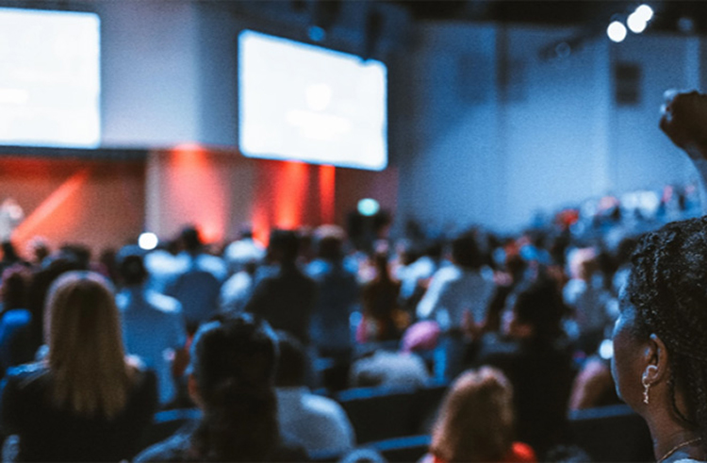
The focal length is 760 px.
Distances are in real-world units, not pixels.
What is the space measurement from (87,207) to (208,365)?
1144 centimetres

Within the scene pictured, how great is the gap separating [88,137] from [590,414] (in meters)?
8.58

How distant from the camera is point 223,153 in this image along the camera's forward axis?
11.9 metres

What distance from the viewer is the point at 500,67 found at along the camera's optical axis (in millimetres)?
17969

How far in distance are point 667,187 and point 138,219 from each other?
9523mm

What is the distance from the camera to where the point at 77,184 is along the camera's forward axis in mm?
12203

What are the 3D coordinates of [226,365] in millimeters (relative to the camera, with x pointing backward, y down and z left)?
(-1573, 276, 262)

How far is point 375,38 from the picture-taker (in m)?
12.2

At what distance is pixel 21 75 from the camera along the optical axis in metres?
9.11

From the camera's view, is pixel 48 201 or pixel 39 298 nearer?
pixel 39 298

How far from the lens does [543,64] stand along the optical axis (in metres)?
18.1

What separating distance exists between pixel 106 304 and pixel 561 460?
4.79 feet

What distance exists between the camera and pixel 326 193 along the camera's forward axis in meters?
14.6

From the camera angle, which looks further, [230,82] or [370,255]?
[230,82]

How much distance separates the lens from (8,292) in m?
3.19

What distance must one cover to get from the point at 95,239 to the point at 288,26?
4.67 metres

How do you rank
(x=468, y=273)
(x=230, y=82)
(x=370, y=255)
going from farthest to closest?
(x=230, y=82) > (x=370, y=255) > (x=468, y=273)

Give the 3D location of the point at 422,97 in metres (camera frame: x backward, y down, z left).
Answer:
(-17.77, -3.12, -1.62)

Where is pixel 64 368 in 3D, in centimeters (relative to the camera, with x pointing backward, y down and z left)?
(-205, 37, 78)

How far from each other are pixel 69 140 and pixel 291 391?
27.1ft

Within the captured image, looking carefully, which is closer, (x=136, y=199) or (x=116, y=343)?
(x=116, y=343)

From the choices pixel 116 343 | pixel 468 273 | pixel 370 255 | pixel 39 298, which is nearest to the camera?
pixel 116 343

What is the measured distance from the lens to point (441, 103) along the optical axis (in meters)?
17.9
